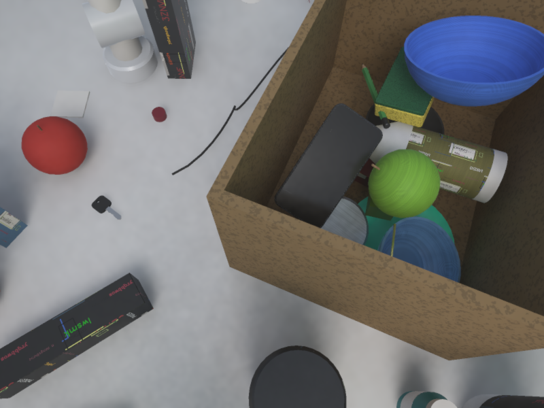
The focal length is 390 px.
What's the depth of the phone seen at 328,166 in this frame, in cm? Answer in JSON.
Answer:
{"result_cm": 47.1}
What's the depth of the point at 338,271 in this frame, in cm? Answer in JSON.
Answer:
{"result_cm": 36.2}
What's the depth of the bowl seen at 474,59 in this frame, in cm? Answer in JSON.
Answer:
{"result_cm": 48.2}
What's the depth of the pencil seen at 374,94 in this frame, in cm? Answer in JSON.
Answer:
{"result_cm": 52.1}
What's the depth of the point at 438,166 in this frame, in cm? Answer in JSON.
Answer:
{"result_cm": 47.1}
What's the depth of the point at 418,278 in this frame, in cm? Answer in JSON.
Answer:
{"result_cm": 30.5}
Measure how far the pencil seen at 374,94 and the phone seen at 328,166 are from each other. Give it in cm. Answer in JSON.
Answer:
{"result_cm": 13.1}
